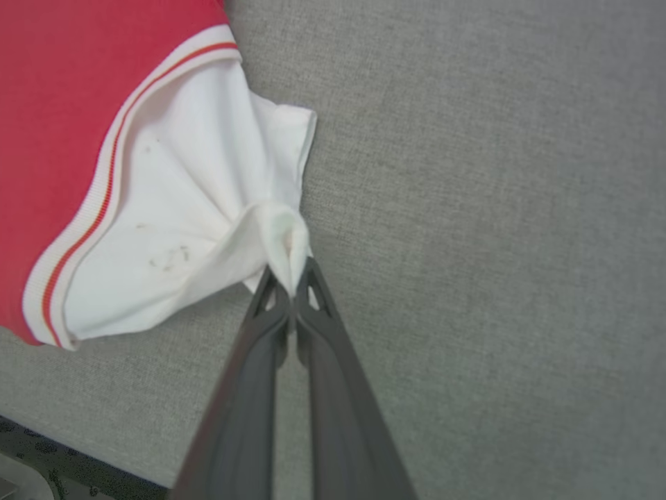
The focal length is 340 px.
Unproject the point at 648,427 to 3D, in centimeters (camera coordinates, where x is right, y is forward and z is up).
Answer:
(13.5, 15.4, -7.6)

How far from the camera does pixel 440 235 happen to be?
151mm

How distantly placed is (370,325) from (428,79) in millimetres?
116

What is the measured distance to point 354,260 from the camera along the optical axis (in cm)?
14.7

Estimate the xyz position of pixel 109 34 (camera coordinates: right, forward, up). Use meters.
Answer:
(-0.100, 0.137, 0.098)

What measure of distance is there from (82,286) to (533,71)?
0.222 meters

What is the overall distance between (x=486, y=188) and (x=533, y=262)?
0.120 ft

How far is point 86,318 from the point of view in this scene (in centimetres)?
11.9

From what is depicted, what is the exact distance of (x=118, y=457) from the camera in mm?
131

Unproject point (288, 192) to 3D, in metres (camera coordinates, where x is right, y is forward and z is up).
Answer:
(-0.018, 0.137, 0.023)

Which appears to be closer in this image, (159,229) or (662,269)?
(159,229)

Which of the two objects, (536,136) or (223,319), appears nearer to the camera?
(223,319)

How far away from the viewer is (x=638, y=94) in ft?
0.574

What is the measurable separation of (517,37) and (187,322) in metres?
0.206

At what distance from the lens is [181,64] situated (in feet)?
0.424

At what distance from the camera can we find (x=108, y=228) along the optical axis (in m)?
0.124

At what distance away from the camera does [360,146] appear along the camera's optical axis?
0.153 m

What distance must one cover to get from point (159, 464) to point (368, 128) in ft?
0.563

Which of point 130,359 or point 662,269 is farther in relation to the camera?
point 662,269

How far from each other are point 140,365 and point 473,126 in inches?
7.12

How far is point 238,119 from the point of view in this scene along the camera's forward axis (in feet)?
0.427
